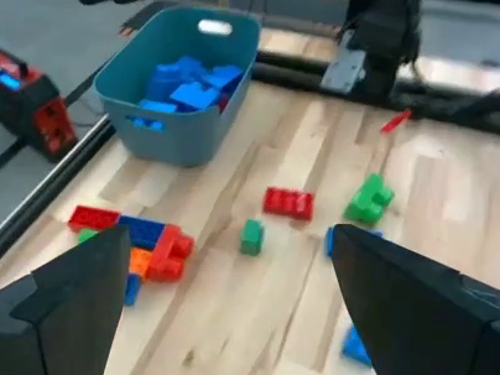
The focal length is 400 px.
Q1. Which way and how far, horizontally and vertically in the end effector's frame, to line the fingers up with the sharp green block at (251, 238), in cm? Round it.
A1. right by 5 centimetres, down by 18 centimetres

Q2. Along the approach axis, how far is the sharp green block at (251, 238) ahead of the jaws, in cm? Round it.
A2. 32 centimetres

